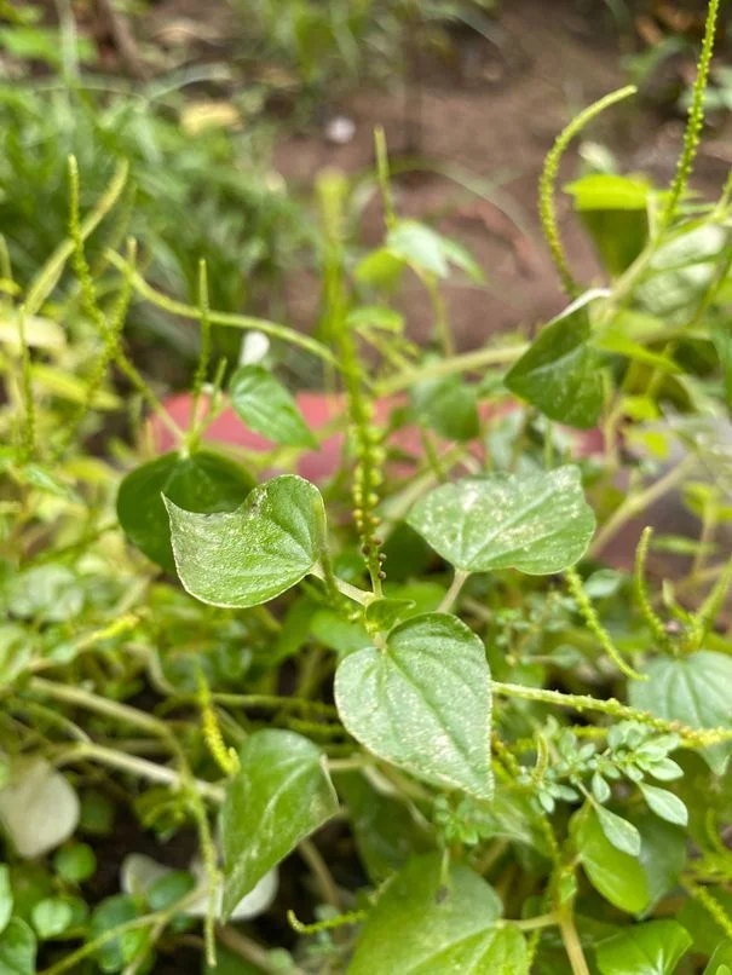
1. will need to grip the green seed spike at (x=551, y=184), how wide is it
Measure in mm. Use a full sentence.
Measured across, the green seed spike at (x=551, y=184) comes to 2 millimeters.
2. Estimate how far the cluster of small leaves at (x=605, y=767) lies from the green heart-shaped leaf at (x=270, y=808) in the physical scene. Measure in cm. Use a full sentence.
Measured in 3D, the distance from the green heart-shaped leaf at (x=270, y=808) to the cluster of small leaves at (x=605, y=767) is 4.9 centimeters.
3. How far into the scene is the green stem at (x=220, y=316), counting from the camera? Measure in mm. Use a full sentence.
From where the picture was taken, the green stem at (x=220, y=316) is about 251 millimeters away.
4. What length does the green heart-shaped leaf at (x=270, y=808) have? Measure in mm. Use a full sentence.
The longest side of the green heart-shaped leaf at (x=270, y=808) is approximately 29 millimeters.
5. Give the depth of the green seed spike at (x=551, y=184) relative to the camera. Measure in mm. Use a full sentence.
In camera coordinates, the green seed spike at (x=551, y=184) has a depth of 208 millimeters.
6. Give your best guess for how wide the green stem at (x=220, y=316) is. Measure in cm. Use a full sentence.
The true width of the green stem at (x=220, y=316) is 0.2 centimeters.
